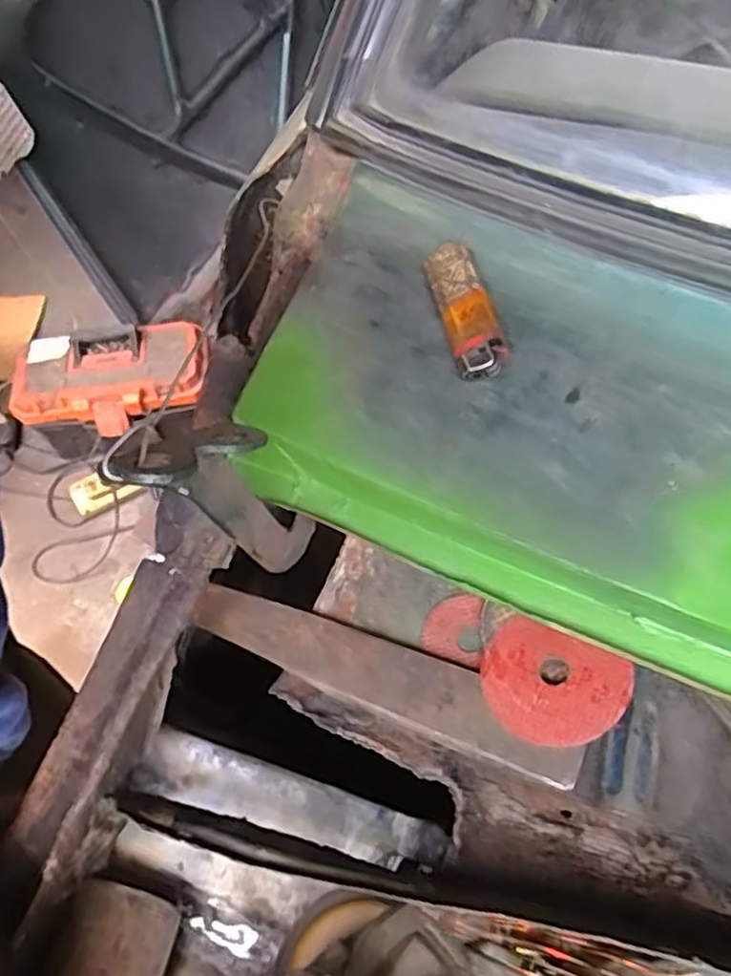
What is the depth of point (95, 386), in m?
1.395
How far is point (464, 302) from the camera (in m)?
0.337
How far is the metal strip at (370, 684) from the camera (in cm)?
41.2
